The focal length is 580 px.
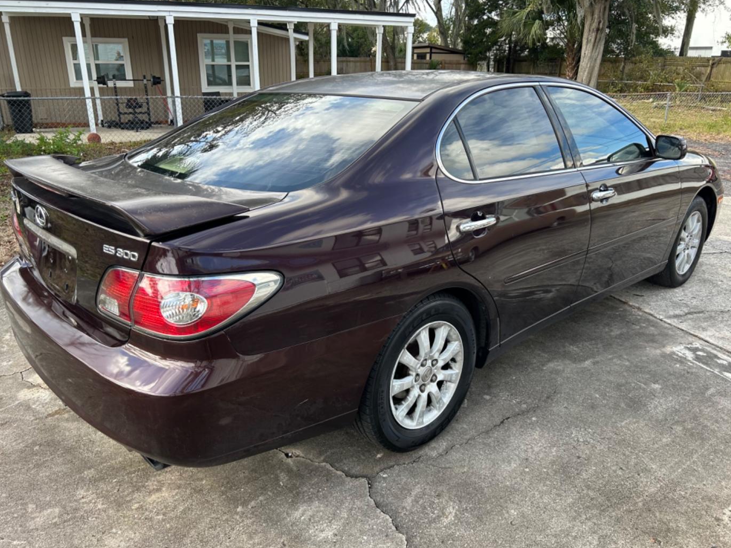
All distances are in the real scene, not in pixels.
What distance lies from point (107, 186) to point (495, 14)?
32.2 metres

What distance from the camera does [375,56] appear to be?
31384 millimetres

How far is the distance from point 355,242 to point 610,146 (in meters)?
2.23

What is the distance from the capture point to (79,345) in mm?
2107

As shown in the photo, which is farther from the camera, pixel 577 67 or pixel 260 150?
pixel 577 67

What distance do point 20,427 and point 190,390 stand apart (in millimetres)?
1526

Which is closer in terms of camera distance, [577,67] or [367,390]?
[367,390]

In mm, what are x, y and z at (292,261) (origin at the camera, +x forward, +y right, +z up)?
(1976, -251, 44)

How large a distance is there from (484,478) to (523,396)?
0.77 metres

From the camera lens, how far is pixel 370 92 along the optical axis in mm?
2890

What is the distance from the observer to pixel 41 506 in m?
2.31

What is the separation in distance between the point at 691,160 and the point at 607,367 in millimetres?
1924

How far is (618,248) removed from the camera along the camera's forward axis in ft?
12.0

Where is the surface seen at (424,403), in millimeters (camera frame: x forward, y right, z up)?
(2661, 273, -596)

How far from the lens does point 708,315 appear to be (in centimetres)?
424

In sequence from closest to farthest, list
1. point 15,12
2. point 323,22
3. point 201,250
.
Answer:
1. point 201,250
2. point 15,12
3. point 323,22

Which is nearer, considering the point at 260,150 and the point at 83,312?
the point at 83,312

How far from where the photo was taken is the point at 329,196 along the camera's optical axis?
2190mm

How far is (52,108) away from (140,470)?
15.5 meters

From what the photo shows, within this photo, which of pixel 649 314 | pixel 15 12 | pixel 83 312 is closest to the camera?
pixel 83 312

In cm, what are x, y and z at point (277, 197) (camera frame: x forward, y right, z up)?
(218, -33, 29)

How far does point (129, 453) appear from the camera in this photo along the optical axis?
2.65m

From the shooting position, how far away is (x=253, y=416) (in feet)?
6.56
